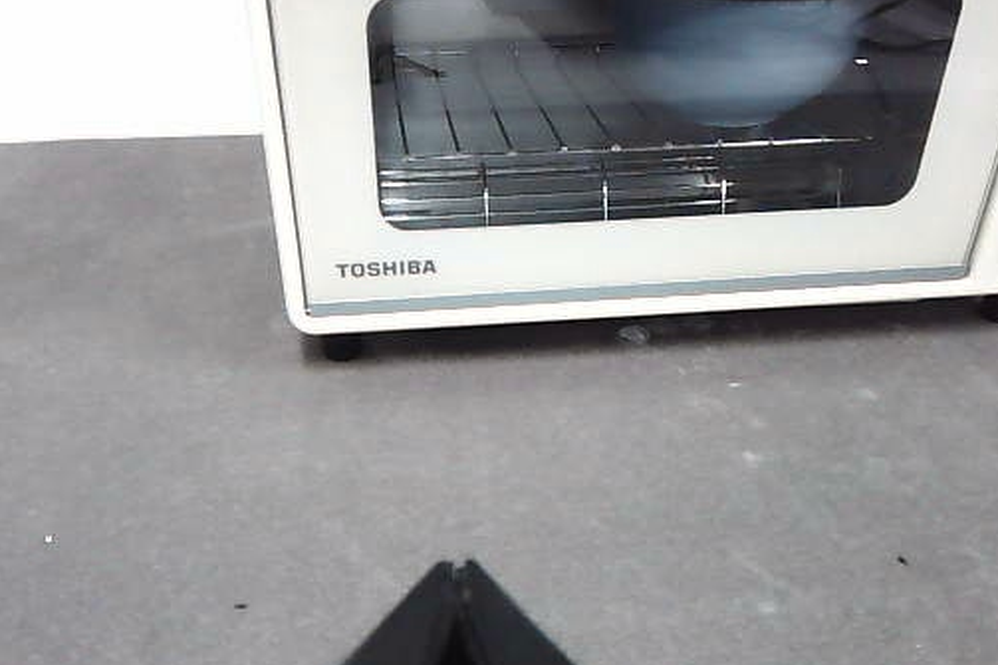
[request] From where this photo was taken, how far away is the blue bowl located at x=729, y=60?
[reply] Approx. 33.1 centimeters.
[request] How far does the oven located at x=602, y=288 sit to either side of the jaws?
[reply] Right 6.1 centimeters.
[request] To get the tool pointing straight at the blue bowl located at x=729, y=60, which way do I go and by how much?
[reply] Right 9.9 centimeters, then up 7.4 centimeters.
[request] How far away does the oven located at x=602, y=288 sit from the point where this was shot?
[reply] Approx. 38.0 centimeters.
